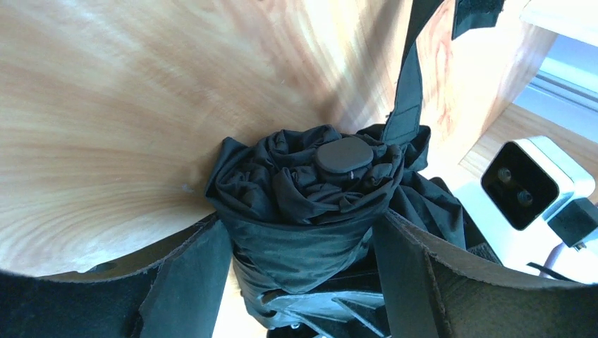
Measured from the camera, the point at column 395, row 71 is 7.3 in away.
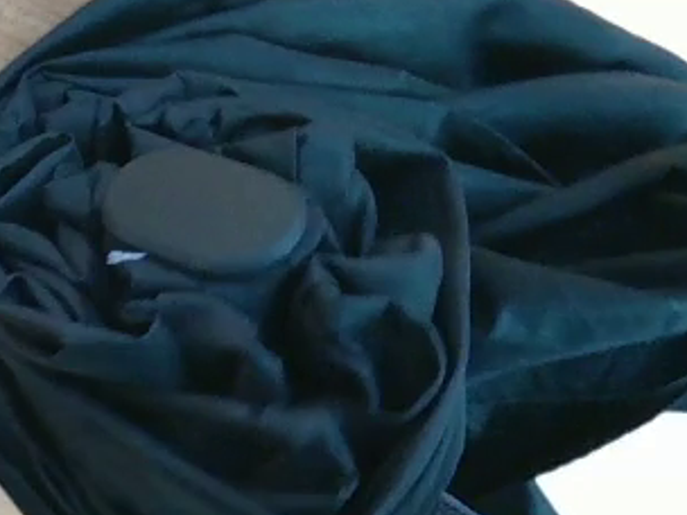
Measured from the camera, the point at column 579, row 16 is 7.3 in away.
